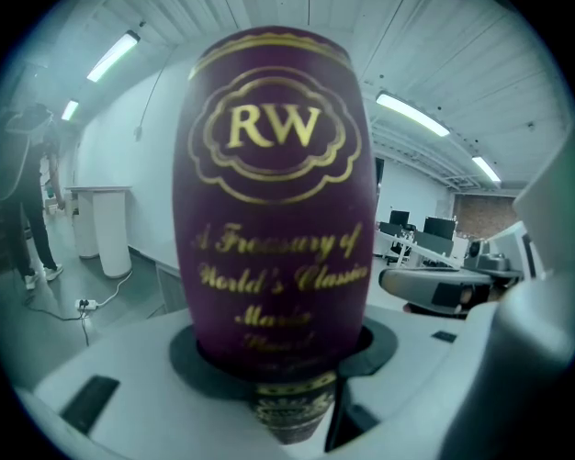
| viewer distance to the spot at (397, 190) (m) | 3.11 |
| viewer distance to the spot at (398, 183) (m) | 3.07 |
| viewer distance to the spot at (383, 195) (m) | 3.16 |
